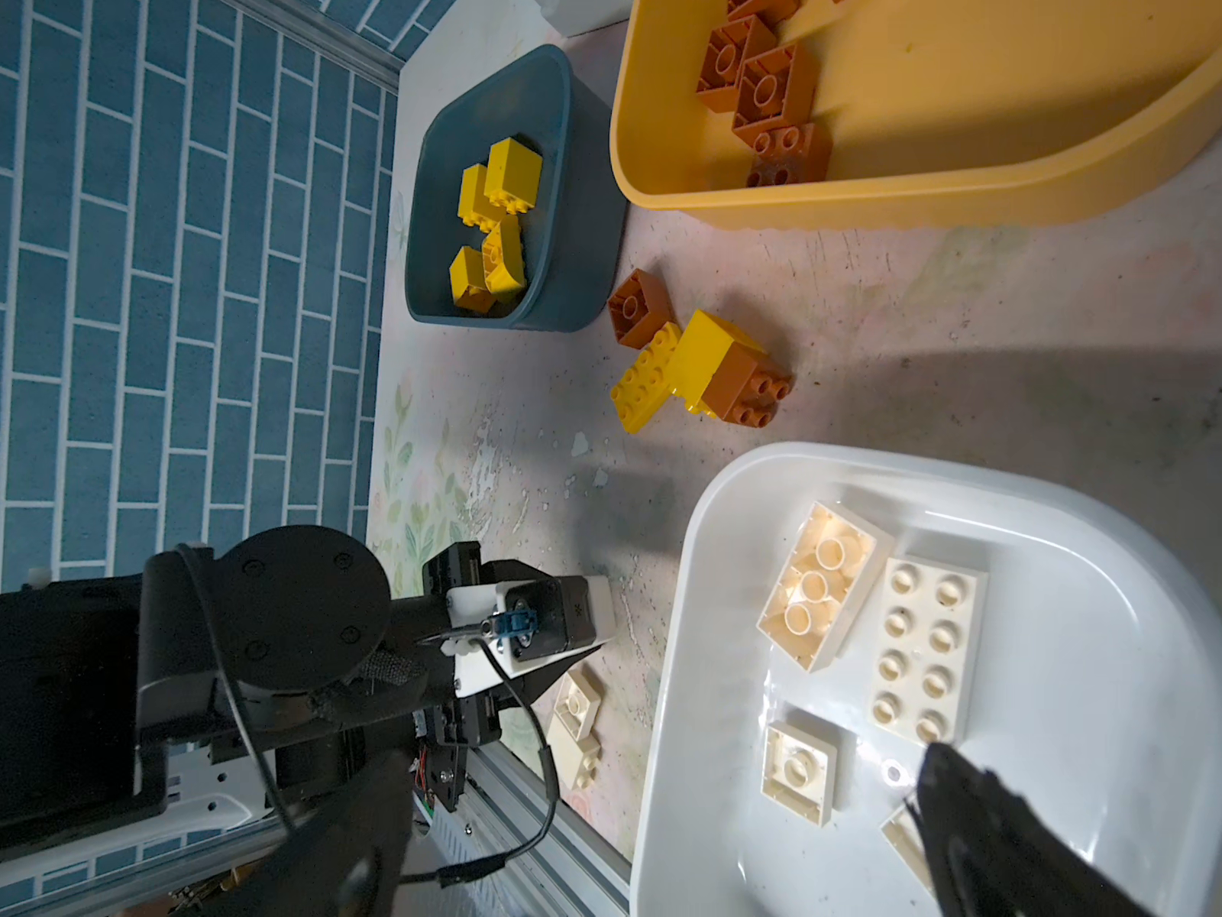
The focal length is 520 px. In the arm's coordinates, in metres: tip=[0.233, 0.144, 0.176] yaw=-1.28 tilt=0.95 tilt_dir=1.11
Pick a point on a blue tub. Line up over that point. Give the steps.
Blue tub: at (533, 103)
Where the gripper would land: (920, 655)
Gap right in the image: about -0.242 m
Gap up in the image: about 0.347 m
Image right, in the arm's axes = (cos(yaw), sin(yaw)) = (cos(-1.28), sin(-1.28)) = (0.287, -0.958)
Image up, in the arm's axes = (-sin(yaw), cos(yaw)) = (0.958, 0.287)
Move = gap right * image right + gap up * image up = -0.242 * (0.287, -0.958) + 0.347 * (0.958, 0.287) = (0.263, 0.331) m
Target = tip + move = (0.233, 0.144) + (0.263, 0.331) = (0.496, 0.475) m
Distance to move = sqrt(0.263^2 + 0.331^2) = 0.423 m
Lined up before the move (within 0.02 m)? 0.423 >= 0.02, so no
